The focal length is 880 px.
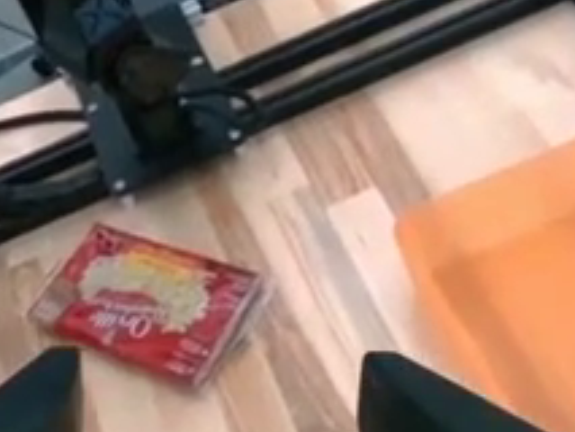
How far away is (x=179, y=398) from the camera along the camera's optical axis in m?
0.635

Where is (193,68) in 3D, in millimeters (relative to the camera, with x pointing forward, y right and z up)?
(793, -87, 133)

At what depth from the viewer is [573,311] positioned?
621 mm

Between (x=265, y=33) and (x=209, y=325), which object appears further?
(x=265, y=33)

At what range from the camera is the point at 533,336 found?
2.020ft

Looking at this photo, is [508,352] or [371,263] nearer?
[508,352]

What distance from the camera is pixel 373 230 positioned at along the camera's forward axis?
2.282 ft

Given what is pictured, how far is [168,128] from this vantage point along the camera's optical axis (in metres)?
0.747

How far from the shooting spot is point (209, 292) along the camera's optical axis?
26.36 inches

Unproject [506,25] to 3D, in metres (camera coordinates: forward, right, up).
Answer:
(0.802, 0.184, 0.164)

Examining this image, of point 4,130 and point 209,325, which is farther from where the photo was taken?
point 4,130

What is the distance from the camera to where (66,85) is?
87.2cm

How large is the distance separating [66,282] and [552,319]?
1.200ft

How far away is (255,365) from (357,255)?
118 millimetres

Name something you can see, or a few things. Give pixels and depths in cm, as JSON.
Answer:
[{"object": "flat red snack packet", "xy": [147, 303], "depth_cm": 67.4}]

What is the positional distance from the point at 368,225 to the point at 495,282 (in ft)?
0.347

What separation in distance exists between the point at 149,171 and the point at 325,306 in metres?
0.201

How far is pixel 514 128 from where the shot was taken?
732mm
